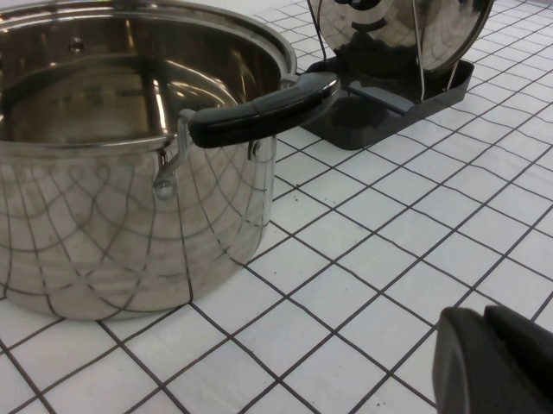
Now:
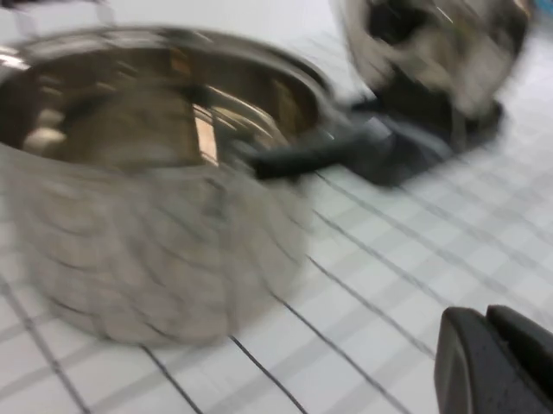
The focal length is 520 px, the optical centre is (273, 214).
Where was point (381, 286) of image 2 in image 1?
[350, 246]
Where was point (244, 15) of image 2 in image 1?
out of view
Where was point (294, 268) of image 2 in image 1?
[259, 235]
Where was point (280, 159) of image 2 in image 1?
[223, 119]
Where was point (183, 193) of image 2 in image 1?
[129, 164]
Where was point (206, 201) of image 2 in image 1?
[155, 171]
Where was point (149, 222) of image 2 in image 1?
[96, 197]
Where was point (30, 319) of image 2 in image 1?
out of view
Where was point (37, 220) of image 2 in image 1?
out of view
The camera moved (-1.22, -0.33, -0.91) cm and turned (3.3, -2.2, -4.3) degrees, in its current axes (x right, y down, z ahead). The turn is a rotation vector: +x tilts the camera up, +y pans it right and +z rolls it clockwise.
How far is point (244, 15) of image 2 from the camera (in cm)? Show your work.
Match in image 1: out of view, so can't triangulate
Estimated depth ≈ 74.9 cm
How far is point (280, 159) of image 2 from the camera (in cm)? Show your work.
Match in image 1: (223, 119)
Lens distortion: small
Without the rotation = (223, 119) rotated by (-3.3, 2.2, 4.3) degrees = (249, 147)
Shift in x = 249 − 280 = -31 px
Pixels from centre = 249 − 273 = -24 px
Depth = (focal length × move right − pixels from centre × move ahead) / shift = (520 × (-1.22) − (-24) × (-0.91)) / (-31) = (-634.4 − 21.84) / (-31) = -656.24 / (-31) = 21.2 cm
